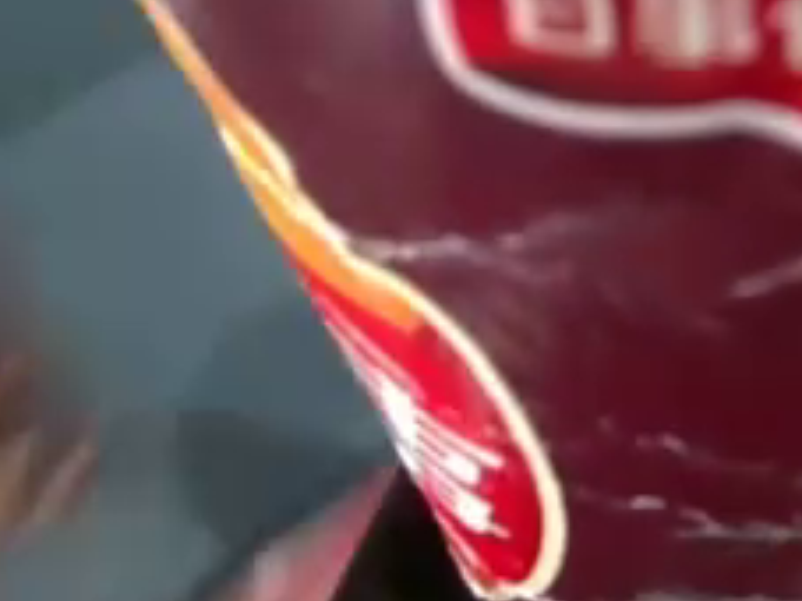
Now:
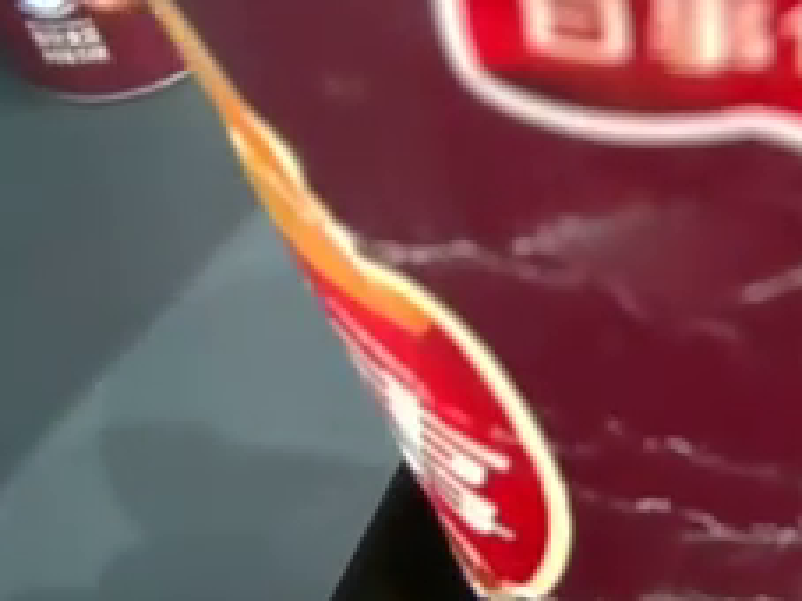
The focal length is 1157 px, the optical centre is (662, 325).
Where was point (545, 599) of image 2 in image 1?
on the gripper
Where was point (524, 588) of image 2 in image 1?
on the gripper
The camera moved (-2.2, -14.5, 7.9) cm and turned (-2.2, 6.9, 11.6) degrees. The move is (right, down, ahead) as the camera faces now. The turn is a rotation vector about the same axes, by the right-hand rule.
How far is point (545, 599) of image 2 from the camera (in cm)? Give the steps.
In image 1: it moves with the camera, so can't triangulate
Estimated depth ≈ 6.7 cm
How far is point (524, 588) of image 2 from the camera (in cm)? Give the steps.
In image 1: it moves with the camera, so can't triangulate
Estimated depth ≈ 6.6 cm
